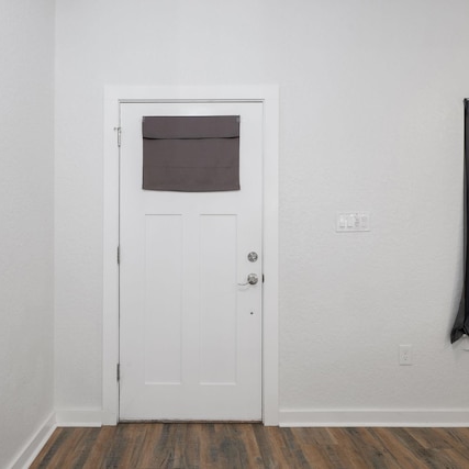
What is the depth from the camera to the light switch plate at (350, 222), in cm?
237.9
